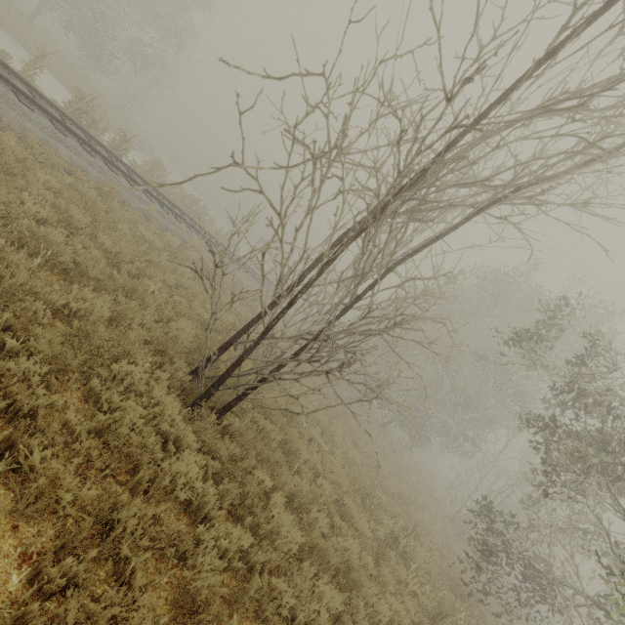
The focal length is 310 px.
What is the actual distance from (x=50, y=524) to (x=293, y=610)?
333 centimetres

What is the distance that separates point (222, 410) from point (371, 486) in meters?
6.48

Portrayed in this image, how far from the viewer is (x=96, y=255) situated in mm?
6852

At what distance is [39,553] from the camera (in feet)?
8.89

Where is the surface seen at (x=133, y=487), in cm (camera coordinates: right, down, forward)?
(-220, 215, 383)

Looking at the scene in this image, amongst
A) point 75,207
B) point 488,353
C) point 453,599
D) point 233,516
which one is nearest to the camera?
point 233,516

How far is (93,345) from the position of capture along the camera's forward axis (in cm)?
439

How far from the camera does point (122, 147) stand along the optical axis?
616 inches

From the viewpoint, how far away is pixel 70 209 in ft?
21.6

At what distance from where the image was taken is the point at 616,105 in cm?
561

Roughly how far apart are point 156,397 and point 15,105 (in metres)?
9.25

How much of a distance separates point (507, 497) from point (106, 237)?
25.8 meters

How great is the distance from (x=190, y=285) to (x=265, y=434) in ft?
18.2

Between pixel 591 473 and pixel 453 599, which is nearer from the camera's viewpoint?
pixel 591 473

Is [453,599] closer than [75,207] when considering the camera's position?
No

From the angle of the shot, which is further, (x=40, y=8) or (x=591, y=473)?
(x=40, y=8)

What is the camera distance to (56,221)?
248 inches

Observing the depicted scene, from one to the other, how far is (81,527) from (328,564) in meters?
4.18

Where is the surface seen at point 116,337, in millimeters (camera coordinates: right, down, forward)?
(-3184, 405, 5082)

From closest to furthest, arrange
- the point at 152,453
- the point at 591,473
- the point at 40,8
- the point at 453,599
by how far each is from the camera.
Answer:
the point at 152,453 → the point at 591,473 → the point at 453,599 → the point at 40,8

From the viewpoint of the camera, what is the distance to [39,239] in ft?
16.3

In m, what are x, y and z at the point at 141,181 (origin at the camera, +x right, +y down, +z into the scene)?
(-8.06, -6.18, 14.70)

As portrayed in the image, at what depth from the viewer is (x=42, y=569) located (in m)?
2.52
